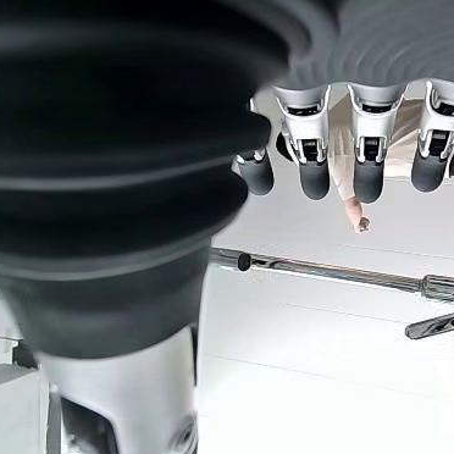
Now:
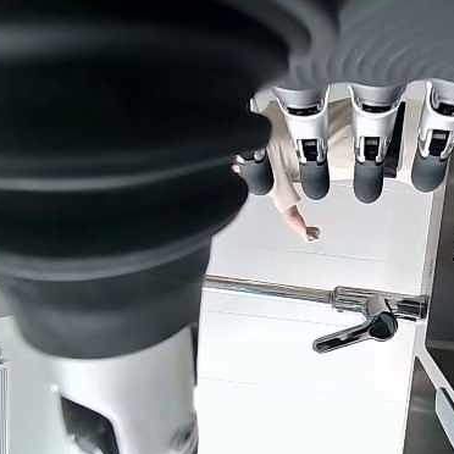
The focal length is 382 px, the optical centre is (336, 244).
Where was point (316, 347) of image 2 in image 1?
[408, 333]
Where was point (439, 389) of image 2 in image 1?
out of view
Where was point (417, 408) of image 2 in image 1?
out of view
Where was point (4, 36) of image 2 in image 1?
on the gripper
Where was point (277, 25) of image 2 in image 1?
on the gripper
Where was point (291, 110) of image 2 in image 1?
on the gripper
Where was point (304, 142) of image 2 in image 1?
on the gripper
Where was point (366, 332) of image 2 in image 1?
out of view
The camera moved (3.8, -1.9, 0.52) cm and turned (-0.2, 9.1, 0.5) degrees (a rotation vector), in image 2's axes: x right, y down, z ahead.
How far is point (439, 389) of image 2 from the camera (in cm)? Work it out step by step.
Match in image 1: out of view, so can't triangulate
Depth ≈ 40.9 cm
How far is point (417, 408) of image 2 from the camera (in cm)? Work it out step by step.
Match in image 1: out of view, so can't triangulate
Depth ≈ 56.0 cm
